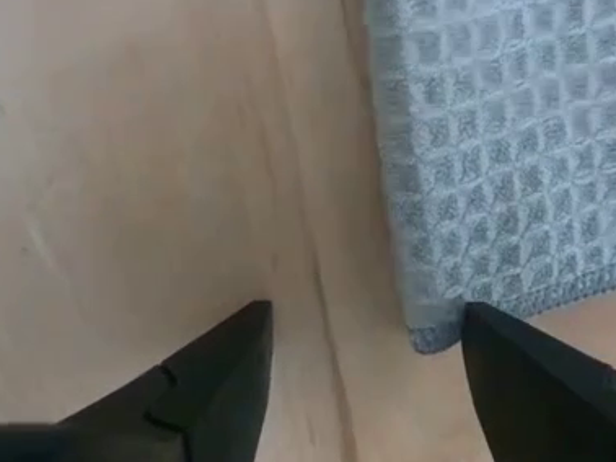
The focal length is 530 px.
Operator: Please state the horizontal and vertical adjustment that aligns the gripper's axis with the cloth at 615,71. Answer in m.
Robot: 0.047 meters right and 0.048 meters up
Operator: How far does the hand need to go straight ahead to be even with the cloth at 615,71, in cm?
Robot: 1.7 centimeters
